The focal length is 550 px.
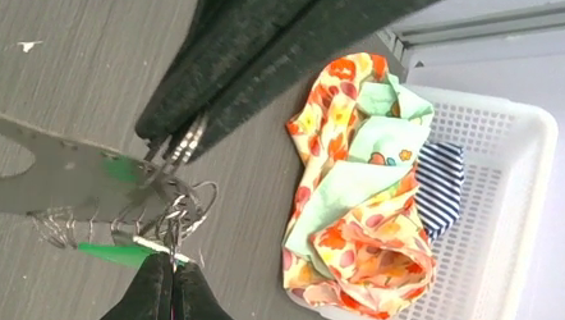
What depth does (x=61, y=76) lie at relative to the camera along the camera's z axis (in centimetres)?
47.3

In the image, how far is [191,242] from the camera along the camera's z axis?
602 mm

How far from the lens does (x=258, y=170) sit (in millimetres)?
690

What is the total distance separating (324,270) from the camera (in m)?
0.72

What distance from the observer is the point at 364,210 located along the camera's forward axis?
2.441ft

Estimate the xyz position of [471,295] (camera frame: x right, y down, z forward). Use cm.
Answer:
(23.6, 17.4, 74.4)

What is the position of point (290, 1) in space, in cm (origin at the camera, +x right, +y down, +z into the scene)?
(0.1, -3.0, 11.1)

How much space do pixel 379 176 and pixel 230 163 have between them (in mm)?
217

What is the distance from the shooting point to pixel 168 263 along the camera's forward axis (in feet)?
0.43

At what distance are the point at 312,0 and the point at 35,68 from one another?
15.96 inches

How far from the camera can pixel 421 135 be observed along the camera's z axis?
787 mm

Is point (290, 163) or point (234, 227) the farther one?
point (290, 163)

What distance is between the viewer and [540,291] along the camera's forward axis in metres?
0.76

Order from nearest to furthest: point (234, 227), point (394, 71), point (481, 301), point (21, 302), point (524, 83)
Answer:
point (21, 302)
point (234, 227)
point (481, 301)
point (524, 83)
point (394, 71)

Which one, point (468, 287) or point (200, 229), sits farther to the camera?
point (468, 287)

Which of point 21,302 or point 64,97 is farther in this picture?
point 64,97

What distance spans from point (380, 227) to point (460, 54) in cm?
38.7

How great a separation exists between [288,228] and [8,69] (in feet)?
1.37

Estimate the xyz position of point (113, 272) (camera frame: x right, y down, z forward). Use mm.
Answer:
(-165, 109, 518)

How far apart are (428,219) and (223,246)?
1.009 ft

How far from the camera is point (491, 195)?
81.1 cm

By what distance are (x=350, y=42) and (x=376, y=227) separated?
0.64m

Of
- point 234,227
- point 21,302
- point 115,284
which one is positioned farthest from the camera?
point 234,227
